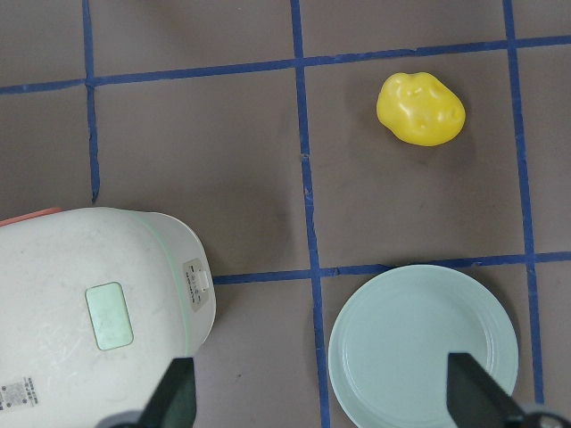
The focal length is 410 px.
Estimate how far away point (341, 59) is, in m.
0.47
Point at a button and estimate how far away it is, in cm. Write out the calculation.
Pixel: (108, 316)
Edge pixels: (101, 284), (117, 347)
Size in the image = sqrt((117 - 101)^2 + (347 - 284)^2) = 65 px
Real size ≈ 4.5 cm
Distance from the camera = focal length * real size / size in the image = 410 * 4.5 / 65 = 28.4 cm
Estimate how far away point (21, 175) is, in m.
0.48
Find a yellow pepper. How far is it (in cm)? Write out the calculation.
Pixel: (421, 108)
Edge pixels: (386, 80), (453, 139)
Size in the image = sqrt((453 - 386)^2 + (139 - 80)^2) = 89 px
Real size ≈ 9.4 cm
Distance from the camera = focal length * real size / size in the image = 410 * 9.4 / 89 = 43.3 cm
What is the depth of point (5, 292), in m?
0.29
